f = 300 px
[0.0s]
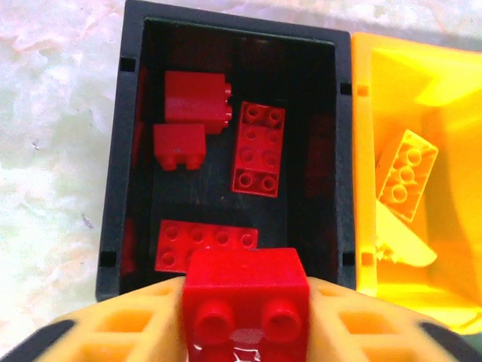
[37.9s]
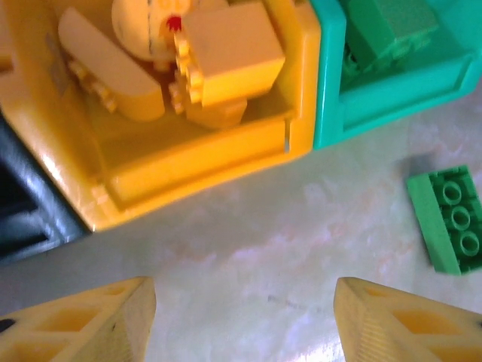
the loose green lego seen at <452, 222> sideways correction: Right: 5.0 in.
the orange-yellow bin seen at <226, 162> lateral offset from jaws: Left: 0.4 in.
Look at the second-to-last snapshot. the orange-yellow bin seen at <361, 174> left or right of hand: Right.
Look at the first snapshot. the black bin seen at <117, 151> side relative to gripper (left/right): Left.
